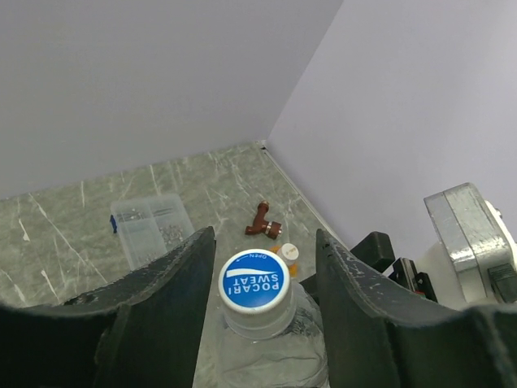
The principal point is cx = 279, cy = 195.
[request] Give the vector from the gripper fingertips to the bottle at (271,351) in centimetres, in the camera frame with x right, y down, z forward.
[reply] (0.3, 5.5, 1.2)
